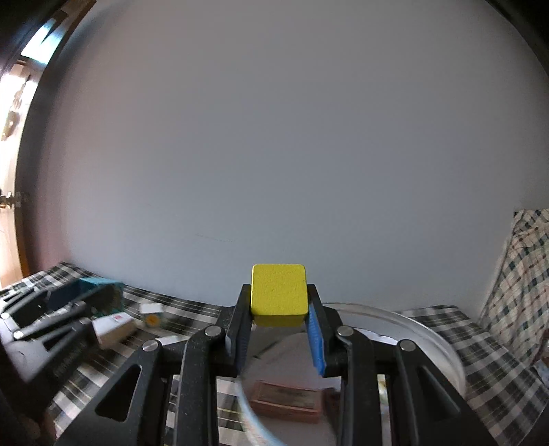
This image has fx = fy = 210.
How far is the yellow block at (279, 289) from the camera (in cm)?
10.8
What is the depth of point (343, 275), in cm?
36.8
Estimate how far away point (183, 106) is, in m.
0.32
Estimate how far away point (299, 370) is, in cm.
22.9
